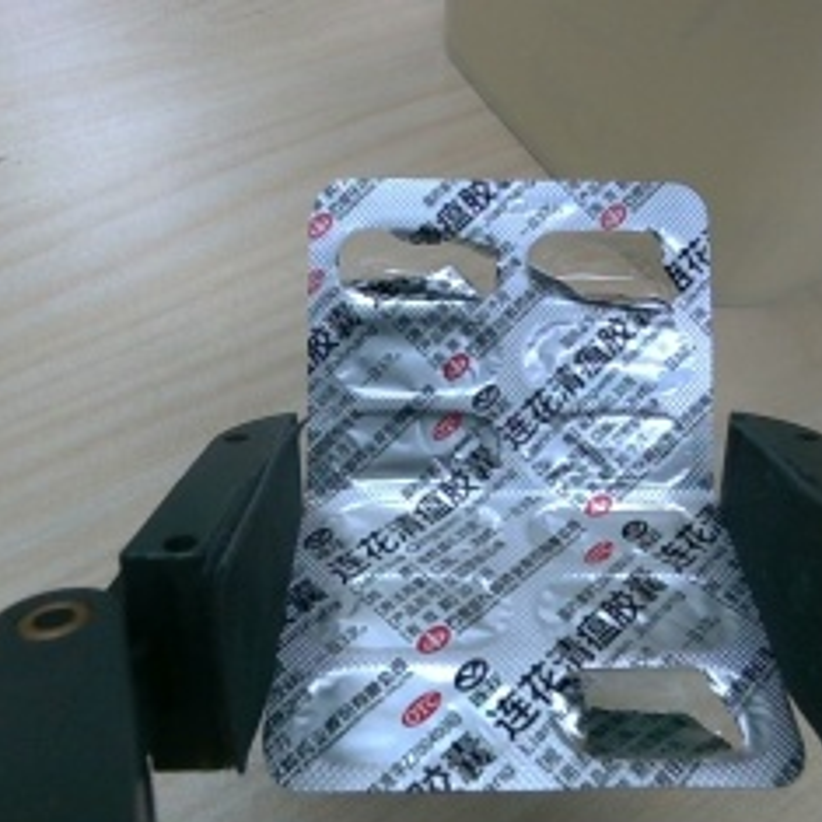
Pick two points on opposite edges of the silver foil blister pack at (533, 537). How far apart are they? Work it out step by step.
Actual size ≈ 7.8 cm
Edges: (533, 183), (533, 788)
Size in the image = 788 - 183 = 605 px
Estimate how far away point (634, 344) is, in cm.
10.4
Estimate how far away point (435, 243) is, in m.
0.106
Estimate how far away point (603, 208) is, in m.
0.108
